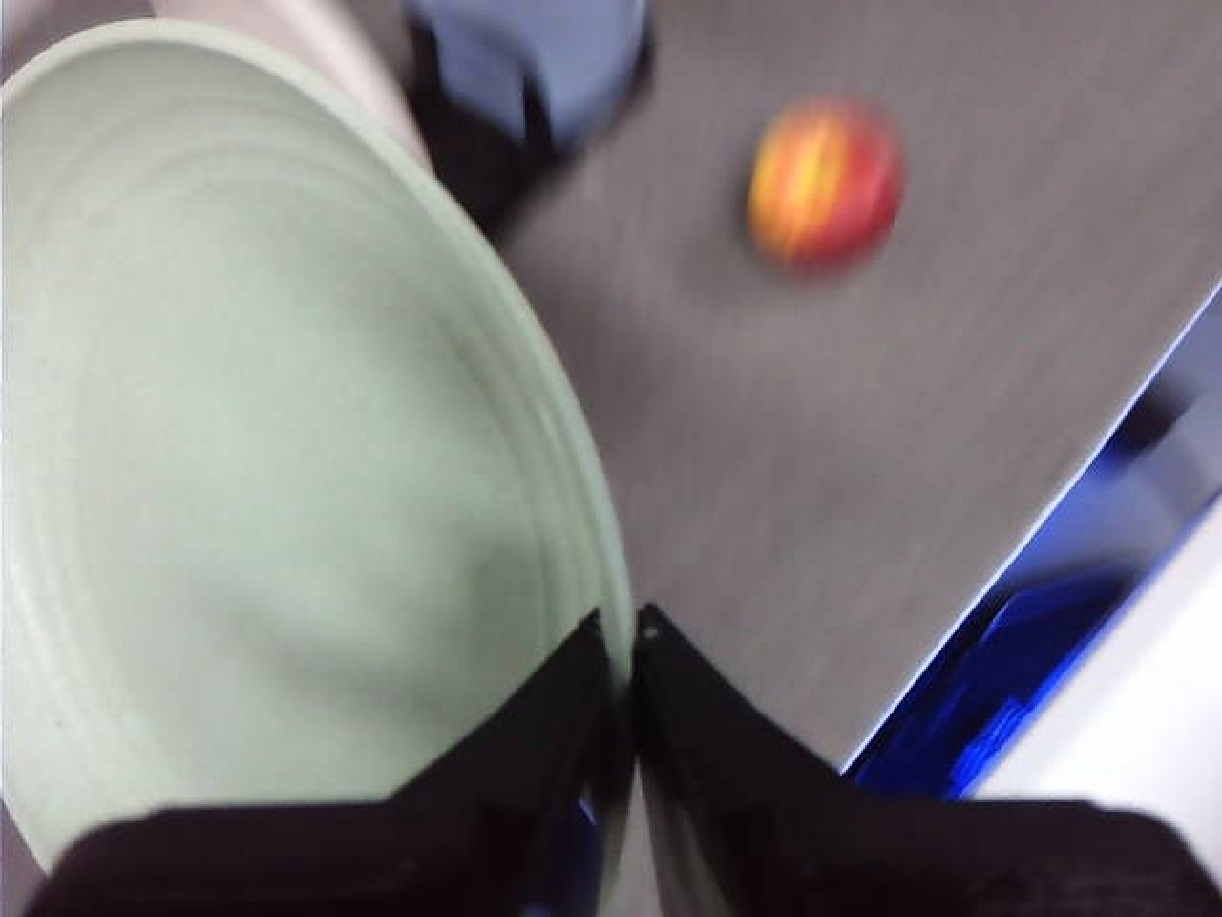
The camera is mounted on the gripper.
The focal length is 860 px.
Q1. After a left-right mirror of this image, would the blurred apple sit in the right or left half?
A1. Left.

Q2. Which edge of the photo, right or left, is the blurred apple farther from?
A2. Left.

